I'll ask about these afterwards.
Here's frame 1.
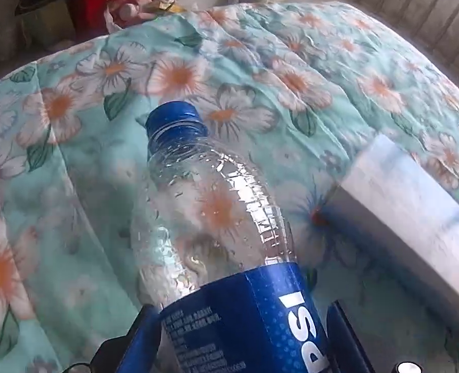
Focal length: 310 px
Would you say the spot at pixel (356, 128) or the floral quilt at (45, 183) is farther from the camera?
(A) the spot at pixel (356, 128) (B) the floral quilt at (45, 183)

(A)

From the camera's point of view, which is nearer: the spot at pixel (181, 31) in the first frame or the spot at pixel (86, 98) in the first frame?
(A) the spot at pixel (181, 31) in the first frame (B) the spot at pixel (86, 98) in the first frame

(B)

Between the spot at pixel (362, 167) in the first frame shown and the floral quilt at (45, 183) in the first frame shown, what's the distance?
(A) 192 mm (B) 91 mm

(A)

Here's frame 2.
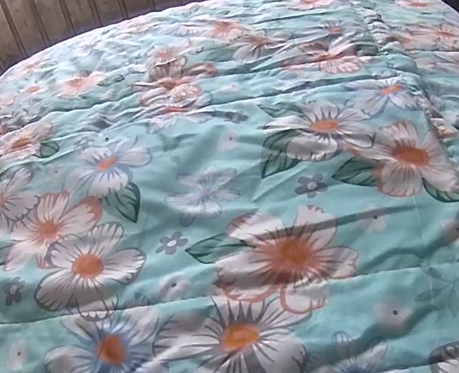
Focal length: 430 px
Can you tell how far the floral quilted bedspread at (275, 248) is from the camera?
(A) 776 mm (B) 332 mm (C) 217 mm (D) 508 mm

(C)

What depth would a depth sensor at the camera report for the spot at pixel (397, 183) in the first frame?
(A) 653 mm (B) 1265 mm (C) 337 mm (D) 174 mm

(D)

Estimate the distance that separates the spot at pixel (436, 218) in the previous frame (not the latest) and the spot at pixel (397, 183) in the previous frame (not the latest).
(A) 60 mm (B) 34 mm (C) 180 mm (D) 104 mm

(B)

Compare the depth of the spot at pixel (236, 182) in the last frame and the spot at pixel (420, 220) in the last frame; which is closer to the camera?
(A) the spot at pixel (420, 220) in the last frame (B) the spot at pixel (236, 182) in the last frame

(A)

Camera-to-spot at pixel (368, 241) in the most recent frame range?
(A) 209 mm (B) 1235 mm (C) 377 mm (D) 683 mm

(A)

